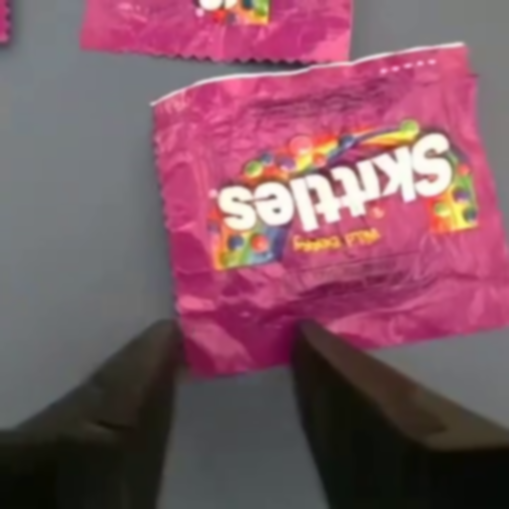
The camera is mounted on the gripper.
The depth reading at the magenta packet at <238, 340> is 11 cm.
